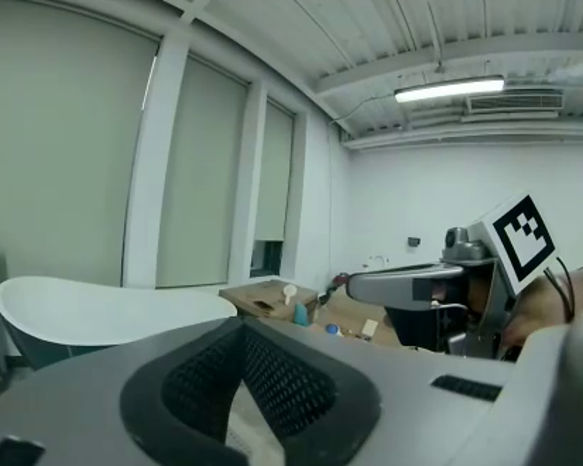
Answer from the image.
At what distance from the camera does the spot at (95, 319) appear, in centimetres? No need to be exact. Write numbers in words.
eighty-eight centimetres

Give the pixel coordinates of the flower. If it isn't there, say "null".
null

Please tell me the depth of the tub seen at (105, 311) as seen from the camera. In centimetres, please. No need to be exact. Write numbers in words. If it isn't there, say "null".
ninety-three centimetres

